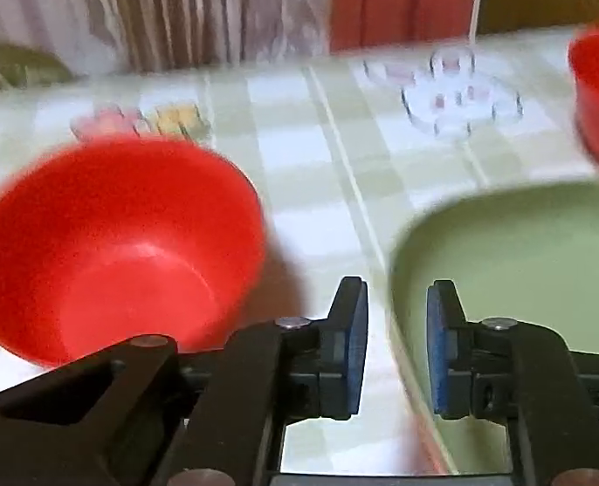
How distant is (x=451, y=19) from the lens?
0.45 metres

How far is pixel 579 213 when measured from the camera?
0.27 meters

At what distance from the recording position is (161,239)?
286 mm

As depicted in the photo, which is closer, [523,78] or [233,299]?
[233,299]

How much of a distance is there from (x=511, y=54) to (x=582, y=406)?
386 mm

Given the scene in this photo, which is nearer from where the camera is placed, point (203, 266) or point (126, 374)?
point (126, 374)

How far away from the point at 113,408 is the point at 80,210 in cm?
21.5

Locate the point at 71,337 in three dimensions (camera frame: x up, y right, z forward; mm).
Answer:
(-42, -96, 261)

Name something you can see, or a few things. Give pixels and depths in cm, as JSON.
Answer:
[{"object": "checked tablecloth", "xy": [319, 178], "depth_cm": 33.2}, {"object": "red bowl", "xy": [118, 243], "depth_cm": 28.6}, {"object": "green square plate", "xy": [589, 300], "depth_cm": 25.5}]

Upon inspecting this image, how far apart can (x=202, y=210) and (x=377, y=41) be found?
0.25 meters

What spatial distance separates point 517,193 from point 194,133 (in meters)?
0.19

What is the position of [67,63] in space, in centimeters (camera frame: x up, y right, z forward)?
(12.4, -17.2, 44.2)

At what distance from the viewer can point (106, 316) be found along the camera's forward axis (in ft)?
0.88

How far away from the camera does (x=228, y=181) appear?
25.9 centimetres

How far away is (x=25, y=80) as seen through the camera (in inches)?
17.44

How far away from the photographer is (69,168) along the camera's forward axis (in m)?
0.27

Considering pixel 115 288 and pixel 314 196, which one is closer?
pixel 115 288

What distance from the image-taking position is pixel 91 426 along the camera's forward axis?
0.07m
